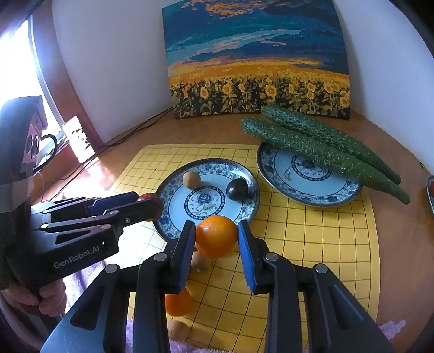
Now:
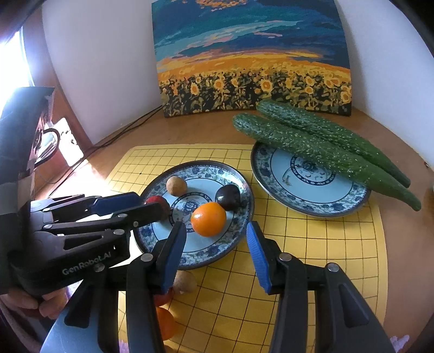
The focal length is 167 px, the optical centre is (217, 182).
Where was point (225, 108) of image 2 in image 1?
[232, 111]
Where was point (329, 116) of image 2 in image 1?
[329, 119]
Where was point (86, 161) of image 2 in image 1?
[97, 158]
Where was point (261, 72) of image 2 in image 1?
[266, 78]
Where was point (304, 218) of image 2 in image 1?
[303, 208]
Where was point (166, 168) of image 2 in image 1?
[180, 165]
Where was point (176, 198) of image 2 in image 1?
[191, 191]
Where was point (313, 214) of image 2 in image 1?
[311, 204]
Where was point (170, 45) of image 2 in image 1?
[181, 50]
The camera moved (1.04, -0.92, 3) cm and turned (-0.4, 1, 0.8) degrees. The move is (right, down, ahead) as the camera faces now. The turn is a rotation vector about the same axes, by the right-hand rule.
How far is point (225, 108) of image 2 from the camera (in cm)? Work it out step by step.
In image 1: (232, 111)
Lens distortion: too large to triangulate
Depth ≈ 37.1 cm
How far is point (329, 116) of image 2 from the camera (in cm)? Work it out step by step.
In image 1: (329, 119)
Lens distortion: too large to triangulate
Depth ≈ 29.6 cm
